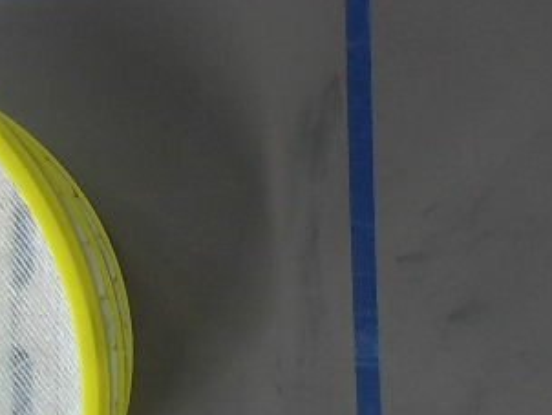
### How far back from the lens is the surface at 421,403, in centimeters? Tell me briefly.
Close to 35.2 cm.

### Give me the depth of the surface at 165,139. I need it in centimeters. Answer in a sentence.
I'd estimate 34.5 cm.

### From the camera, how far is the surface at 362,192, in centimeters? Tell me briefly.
Approximately 35.3 cm.

